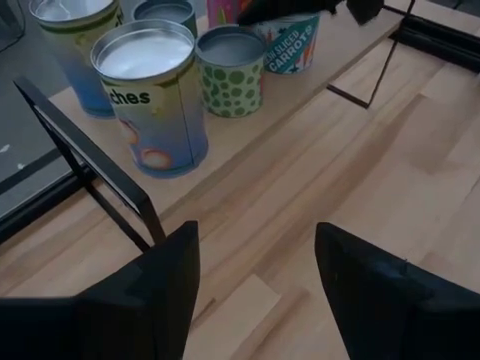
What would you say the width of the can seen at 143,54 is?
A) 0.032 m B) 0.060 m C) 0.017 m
B) 0.060 m
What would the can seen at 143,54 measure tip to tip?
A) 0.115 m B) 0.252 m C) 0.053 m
A) 0.115 m
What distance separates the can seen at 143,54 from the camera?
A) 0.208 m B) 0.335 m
A) 0.208 m
